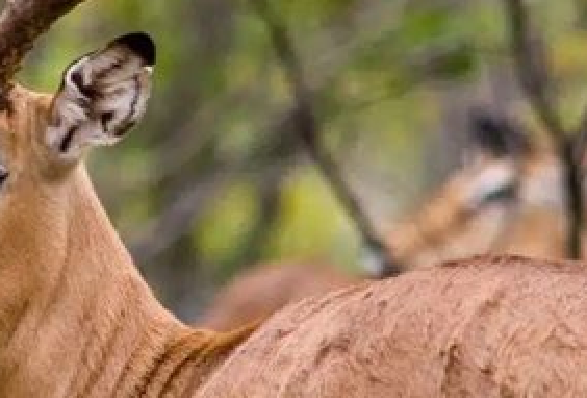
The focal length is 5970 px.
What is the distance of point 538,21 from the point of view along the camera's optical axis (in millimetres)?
28758

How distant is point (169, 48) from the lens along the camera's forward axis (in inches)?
958

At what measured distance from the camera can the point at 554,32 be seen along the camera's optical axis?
97.7 feet

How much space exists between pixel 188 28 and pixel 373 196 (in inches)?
581

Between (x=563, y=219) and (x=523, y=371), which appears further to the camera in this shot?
(x=563, y=219)

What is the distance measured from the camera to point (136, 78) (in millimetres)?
10662

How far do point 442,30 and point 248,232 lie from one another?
6193 millimetres

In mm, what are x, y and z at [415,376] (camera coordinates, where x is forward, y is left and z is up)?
(9192, -187, -272)

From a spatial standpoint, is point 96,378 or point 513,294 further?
point 96,378

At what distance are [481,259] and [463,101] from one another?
23.5 metres

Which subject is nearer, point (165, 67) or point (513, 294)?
point (513, 294)

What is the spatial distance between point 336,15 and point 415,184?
18070 millimetres

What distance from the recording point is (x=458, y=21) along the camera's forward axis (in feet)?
70.4

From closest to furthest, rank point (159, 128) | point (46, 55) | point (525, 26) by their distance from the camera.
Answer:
point (525, 26) → point (46, 55) → point (159, 128)

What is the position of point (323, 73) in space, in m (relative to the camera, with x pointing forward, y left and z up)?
(21.79, -0.11, 0.46)

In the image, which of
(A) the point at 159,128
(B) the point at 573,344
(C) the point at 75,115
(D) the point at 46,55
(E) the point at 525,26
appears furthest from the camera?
(A) the point at 159,128

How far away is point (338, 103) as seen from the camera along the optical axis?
22277 mm

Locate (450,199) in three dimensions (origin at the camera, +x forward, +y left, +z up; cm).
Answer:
(2274, -60, 0)

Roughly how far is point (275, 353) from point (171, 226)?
11.8 metres

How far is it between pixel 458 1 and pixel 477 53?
3860 mm

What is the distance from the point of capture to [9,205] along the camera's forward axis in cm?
1059

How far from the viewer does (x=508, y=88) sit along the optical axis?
33.3m

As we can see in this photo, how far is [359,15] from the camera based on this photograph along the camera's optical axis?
2253cm
